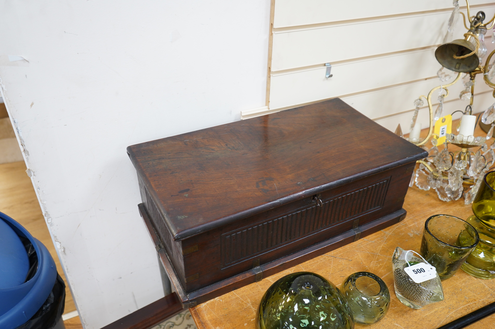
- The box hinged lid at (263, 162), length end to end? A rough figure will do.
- Around 52 cm
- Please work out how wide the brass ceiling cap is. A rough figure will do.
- Around 10 cm
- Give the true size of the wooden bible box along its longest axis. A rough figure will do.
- Around 54 cm
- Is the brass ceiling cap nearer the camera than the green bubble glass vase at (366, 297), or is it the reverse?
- The green bubble glass vase
